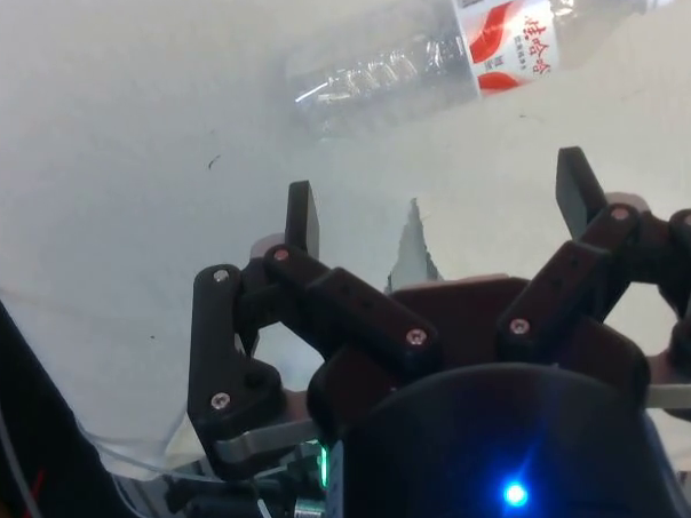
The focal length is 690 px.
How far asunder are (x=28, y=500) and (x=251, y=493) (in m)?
0.31

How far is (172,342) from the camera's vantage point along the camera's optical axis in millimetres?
654

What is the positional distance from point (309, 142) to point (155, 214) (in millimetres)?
141

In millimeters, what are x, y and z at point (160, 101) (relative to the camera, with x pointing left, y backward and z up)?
(128, -487, 109)

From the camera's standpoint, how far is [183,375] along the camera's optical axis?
0.69m

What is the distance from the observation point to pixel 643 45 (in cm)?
45.6

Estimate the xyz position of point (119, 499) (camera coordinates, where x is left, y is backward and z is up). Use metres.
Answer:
(0.320, -0.990, -0.341)

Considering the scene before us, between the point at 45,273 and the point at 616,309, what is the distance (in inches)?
19.50

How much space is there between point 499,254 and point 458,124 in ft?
0.43

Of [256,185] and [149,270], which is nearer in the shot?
[256,185]

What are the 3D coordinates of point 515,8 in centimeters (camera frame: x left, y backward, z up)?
(-9.2, -38.3, 13.6)

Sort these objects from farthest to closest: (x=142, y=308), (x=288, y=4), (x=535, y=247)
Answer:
1. (x=142, y=308)
2. (x=535, y=247)
3. (x=288, y=4)

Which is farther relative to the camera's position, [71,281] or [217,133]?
[71,281]

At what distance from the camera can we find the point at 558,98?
0.48 m

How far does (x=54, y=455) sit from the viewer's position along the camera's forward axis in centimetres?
99.5

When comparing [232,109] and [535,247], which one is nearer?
[232,109]

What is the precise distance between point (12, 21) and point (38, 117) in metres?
0.07

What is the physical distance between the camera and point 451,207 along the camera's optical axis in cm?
54.4

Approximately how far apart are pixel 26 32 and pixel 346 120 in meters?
0.21

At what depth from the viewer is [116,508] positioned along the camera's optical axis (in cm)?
99.3

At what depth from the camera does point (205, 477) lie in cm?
78.4

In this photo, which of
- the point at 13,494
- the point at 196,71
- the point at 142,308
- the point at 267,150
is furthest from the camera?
the point at 13,494

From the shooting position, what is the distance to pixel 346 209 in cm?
54.7
